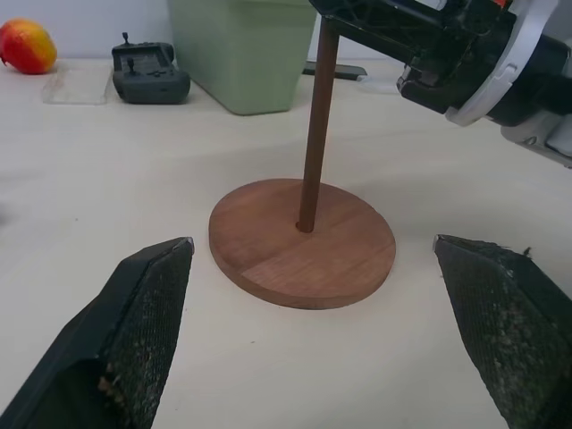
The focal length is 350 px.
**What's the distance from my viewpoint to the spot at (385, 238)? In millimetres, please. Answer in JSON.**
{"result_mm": 270}

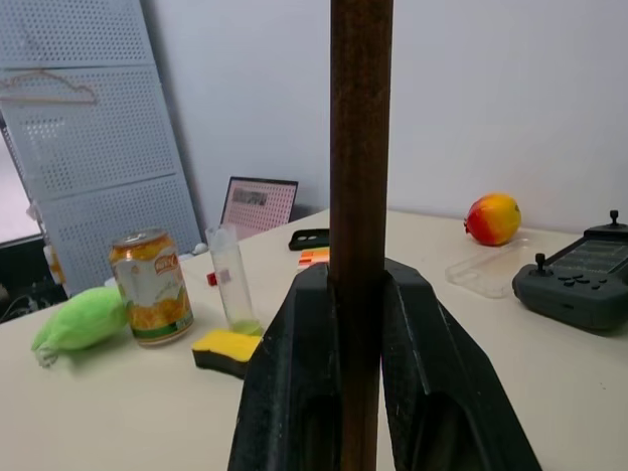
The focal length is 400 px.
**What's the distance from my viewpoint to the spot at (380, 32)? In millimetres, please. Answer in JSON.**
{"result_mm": 75}

